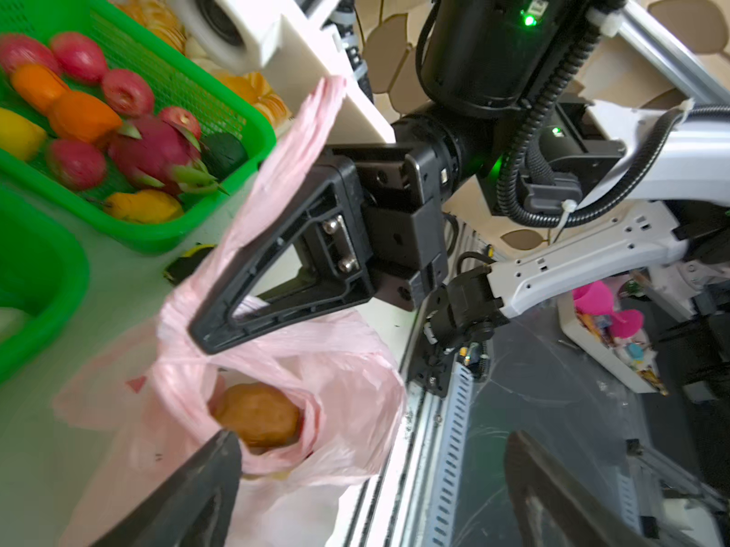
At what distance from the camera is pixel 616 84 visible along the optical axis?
466 millimetres

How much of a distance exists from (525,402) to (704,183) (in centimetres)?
41.4

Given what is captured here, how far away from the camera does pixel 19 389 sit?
29.0cm

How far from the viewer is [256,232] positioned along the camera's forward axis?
11.4 cm

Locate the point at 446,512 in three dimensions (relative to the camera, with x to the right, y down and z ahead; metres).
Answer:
(0.106, 0.288, 0.391)

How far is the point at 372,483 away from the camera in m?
0.37

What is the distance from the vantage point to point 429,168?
0.12 metres

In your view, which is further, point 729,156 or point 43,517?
point 43,517

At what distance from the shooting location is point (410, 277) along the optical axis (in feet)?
0.44

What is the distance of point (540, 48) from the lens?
133 mm

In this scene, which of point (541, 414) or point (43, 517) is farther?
point (541, 414)

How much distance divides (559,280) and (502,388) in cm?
24.5

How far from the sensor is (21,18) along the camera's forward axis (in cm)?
41.1

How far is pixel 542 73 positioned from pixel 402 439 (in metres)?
0.41

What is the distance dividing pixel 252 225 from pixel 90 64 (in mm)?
536

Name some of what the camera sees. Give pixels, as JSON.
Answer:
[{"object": "potato", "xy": [256, 416]}]

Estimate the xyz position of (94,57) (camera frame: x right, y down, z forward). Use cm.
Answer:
(-37.8, -28.3, 43.7)

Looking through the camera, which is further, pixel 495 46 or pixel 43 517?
pixel 43 517
